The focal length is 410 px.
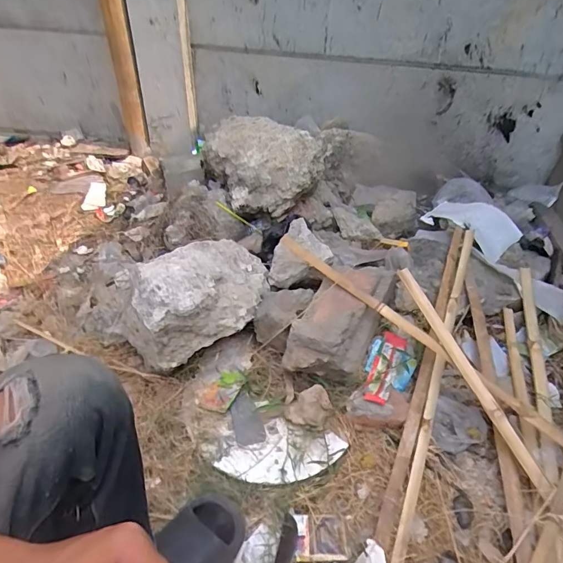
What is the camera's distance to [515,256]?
1.20 m

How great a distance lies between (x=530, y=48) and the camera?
1211 millimetres

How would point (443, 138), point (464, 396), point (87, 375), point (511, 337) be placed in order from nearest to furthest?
point (87, 375)
point (464, 396)
point (511, 337)
point (443, 138)

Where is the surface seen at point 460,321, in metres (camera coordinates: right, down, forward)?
(0.445, 0.099, 1.014)

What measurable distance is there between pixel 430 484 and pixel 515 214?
1.03 metres

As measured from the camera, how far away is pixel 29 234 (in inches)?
48.79

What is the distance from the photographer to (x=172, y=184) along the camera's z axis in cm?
140.2

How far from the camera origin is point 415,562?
69.4 centimetres

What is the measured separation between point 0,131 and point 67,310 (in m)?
1.03

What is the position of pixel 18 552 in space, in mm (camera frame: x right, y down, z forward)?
(-172, 177, 274)

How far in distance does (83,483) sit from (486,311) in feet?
3.37

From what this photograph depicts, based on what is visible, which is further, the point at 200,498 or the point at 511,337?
the point at 511,337

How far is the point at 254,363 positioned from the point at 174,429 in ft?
0.72

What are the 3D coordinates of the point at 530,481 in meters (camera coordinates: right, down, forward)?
(0.461, 0.370, 0.752)

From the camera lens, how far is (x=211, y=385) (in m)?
0.94

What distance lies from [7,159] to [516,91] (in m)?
1.79

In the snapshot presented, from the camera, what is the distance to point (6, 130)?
158.8 cm

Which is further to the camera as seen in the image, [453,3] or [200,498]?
[453,3]

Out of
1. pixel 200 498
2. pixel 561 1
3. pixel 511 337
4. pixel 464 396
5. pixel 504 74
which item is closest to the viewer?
pixel 200 498

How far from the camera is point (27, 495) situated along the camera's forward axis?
335 millimetres

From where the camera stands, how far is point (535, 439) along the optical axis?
2.642 ft

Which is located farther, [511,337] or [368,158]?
[368,158]

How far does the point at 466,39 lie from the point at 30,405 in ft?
4.70
